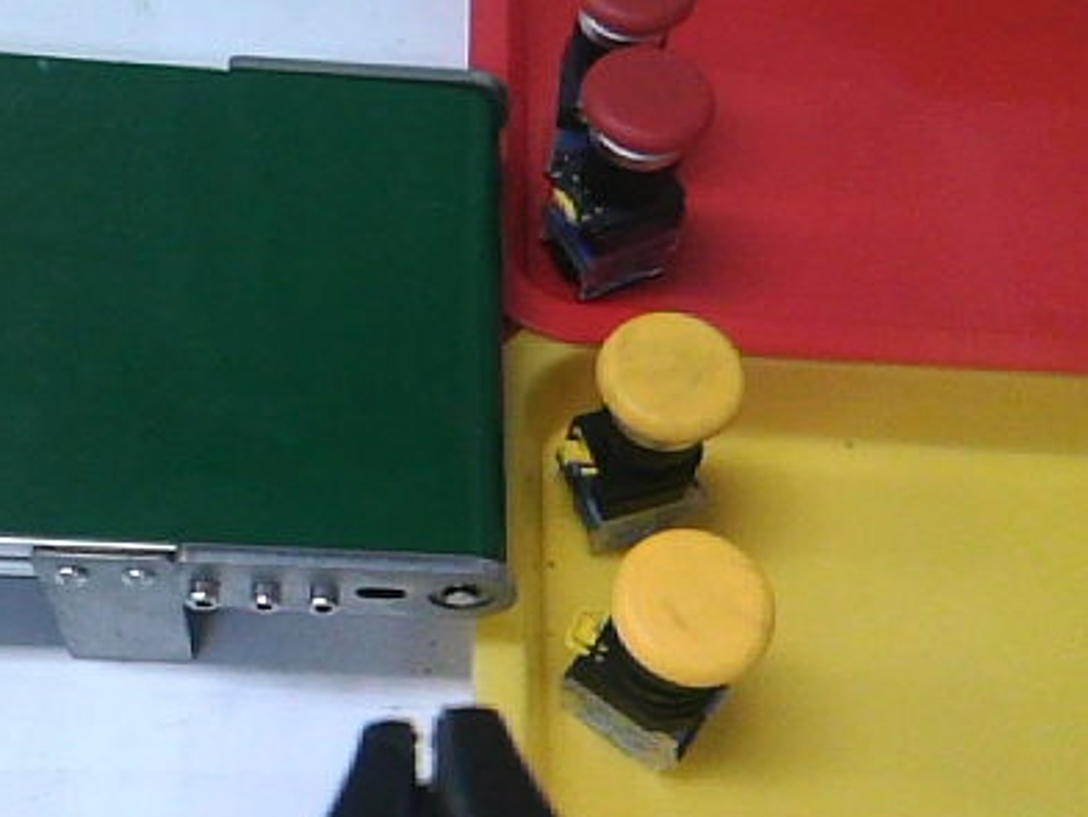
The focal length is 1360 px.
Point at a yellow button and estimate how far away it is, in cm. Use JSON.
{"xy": [693, 607], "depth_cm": 31.4}
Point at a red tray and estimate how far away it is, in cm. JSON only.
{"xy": [1006, 54], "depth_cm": 50.9}
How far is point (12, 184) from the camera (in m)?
0.36
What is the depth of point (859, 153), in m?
0.48
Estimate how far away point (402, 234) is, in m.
0.37
